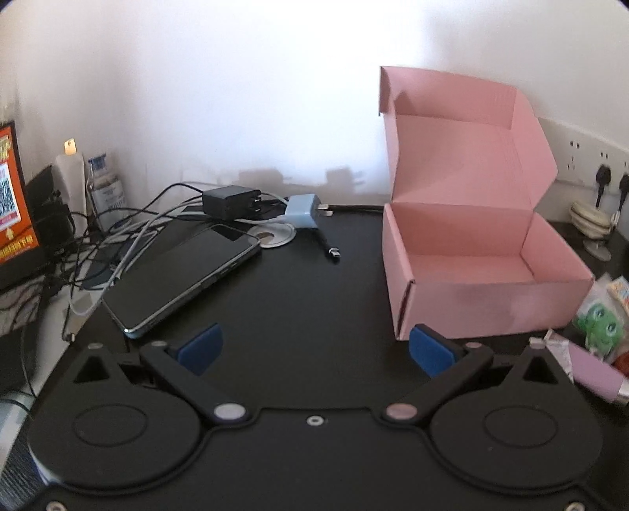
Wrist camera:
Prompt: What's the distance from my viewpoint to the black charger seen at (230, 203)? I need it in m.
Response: 0.342 metres

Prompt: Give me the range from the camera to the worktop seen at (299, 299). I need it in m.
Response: 0.251 metres

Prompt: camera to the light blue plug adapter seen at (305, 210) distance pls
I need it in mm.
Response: 315 millimetres

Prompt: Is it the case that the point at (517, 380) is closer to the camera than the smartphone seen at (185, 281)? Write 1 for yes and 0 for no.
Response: 1

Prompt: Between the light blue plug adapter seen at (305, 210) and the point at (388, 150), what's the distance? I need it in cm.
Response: 11.0 centimetres

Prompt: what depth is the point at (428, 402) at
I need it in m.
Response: 0.062 metres

